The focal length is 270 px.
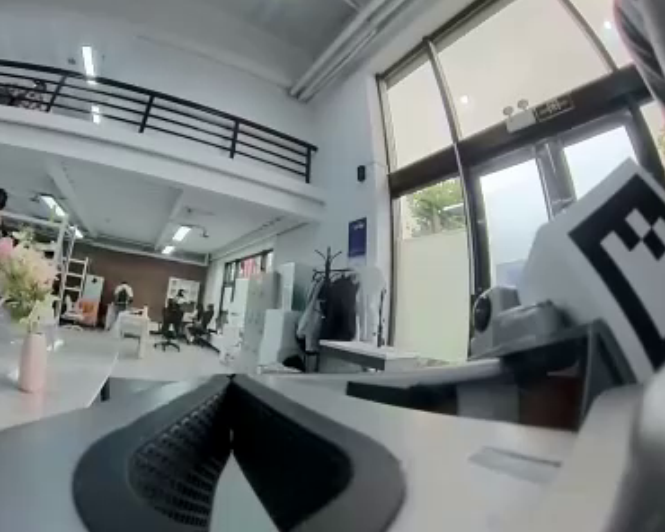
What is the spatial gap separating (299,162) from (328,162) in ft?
1.46

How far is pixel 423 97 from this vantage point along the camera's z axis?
3278 mm

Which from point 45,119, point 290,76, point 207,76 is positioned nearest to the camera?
point 45,119

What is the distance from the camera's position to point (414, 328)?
302.8 centimetres

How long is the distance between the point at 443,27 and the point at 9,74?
18.715 ft

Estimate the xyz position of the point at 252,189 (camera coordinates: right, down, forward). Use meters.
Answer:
(-0.983, -0.986, 3.283)

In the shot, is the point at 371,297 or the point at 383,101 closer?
the point at 371,297

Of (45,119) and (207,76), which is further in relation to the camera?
(207,76)

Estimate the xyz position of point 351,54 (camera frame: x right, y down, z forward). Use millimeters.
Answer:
(486, -3055, 3495)

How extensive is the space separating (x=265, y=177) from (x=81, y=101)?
2664 mm

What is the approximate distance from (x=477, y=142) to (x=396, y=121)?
4.437 ft

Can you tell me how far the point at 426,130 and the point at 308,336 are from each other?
111.18 inches

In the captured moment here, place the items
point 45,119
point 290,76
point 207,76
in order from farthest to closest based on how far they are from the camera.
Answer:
point 290,76 > point 207,76 > point 45,119

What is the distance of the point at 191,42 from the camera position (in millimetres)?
2996

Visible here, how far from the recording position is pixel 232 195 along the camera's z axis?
310.6 centimetres

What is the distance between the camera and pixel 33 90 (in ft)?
5.15

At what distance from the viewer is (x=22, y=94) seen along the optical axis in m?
1.52

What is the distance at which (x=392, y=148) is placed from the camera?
11.686 feet

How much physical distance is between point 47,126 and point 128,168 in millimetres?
1099

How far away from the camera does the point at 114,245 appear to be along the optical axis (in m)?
5.29

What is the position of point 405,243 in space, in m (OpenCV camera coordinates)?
(0.851, -0.253, 3.297)

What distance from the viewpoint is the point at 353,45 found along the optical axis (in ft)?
10.95
